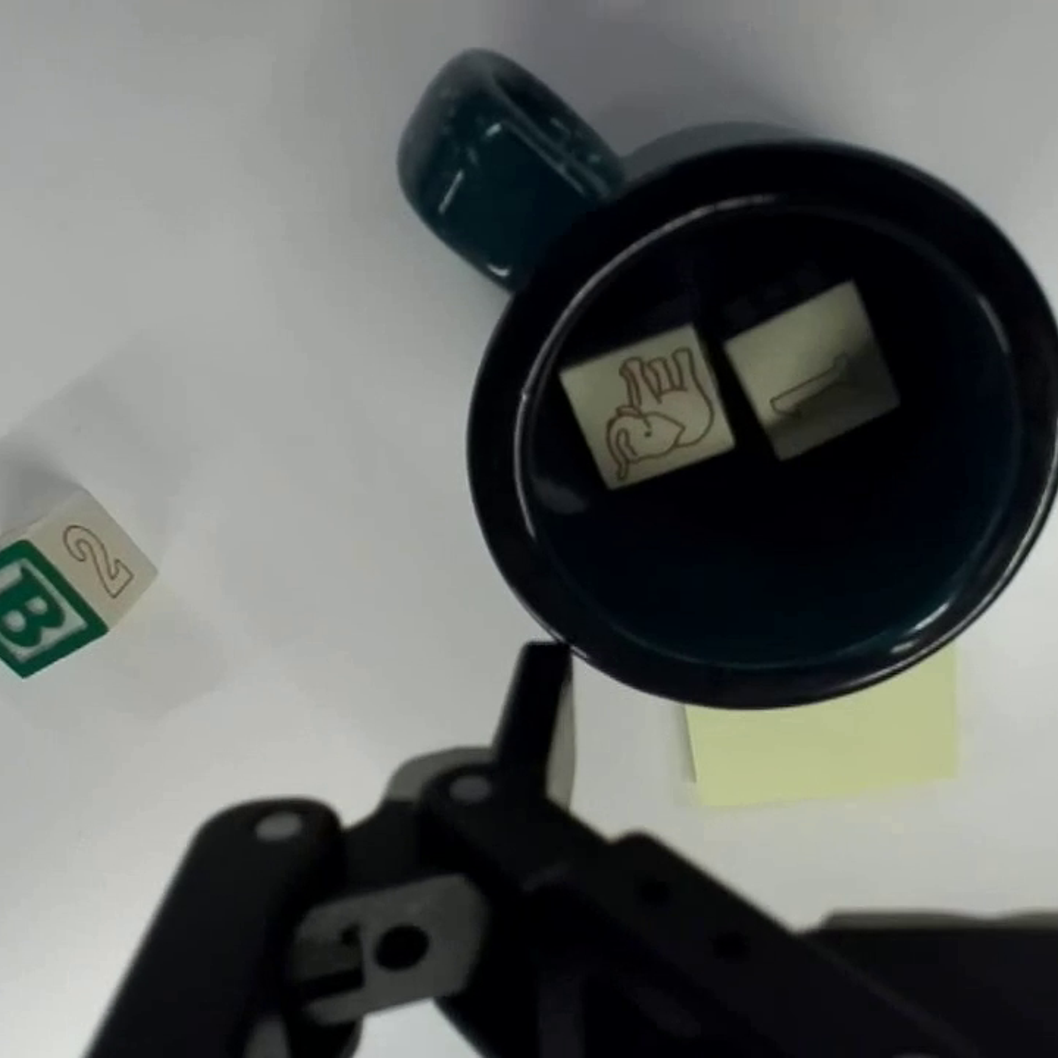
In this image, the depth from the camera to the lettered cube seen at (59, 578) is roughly 263 mm.
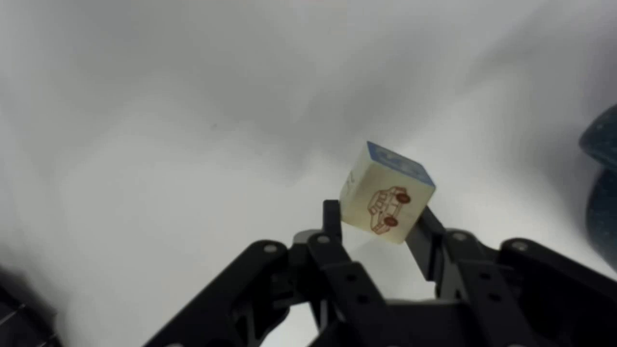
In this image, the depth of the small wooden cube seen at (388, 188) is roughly 148 mm.
